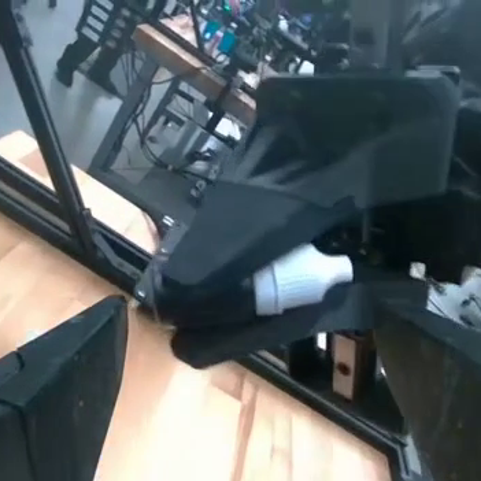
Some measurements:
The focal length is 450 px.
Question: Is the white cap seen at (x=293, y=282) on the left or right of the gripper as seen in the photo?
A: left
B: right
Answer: B

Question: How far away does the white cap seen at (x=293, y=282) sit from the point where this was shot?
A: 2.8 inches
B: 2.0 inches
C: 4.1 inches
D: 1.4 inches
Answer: C

